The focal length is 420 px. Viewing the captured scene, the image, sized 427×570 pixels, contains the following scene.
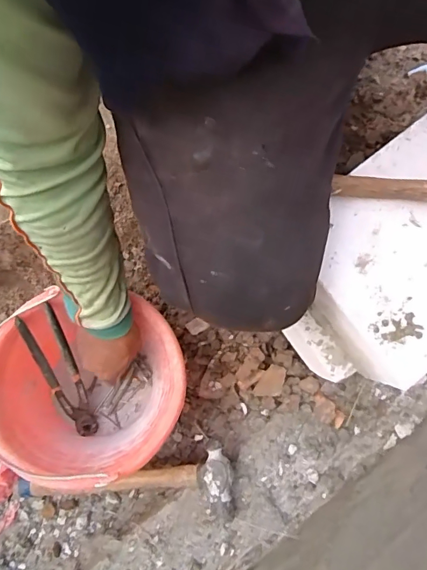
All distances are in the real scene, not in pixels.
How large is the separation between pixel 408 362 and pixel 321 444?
0.796 ft

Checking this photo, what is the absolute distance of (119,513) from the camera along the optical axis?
669mm

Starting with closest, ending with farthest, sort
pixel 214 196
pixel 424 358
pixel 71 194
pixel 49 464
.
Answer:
pixel 214 196 → pixel 71 194 → pixel 424 358 → pixel 49 464

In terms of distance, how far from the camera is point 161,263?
14.09 inches

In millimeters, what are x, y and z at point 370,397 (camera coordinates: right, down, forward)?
(225, 161, 622)

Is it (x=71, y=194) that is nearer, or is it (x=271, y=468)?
(x=71, y=194)

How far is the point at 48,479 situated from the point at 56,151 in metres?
0.377

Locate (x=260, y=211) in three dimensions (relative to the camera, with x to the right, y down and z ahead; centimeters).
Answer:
(3.7, -5.7, 32.5)

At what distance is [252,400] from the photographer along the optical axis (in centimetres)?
63.6

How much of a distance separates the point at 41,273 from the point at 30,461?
303 mm

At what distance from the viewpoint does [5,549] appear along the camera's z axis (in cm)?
66.7

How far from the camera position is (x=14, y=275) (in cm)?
71.8

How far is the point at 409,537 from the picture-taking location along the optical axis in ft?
1.415

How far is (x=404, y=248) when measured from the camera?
1.419ft

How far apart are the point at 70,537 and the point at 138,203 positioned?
1.834 ft

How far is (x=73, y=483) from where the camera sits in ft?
1.658

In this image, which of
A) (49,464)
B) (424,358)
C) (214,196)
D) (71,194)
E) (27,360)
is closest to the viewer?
(214,196)

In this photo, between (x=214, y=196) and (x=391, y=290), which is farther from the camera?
(x=391, y=290)

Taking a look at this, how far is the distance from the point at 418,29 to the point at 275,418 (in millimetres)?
495

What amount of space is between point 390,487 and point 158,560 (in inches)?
12.37

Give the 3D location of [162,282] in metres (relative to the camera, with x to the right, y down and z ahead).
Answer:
(-0.044, -0.003, 0.368)

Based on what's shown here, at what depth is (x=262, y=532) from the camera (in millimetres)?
584
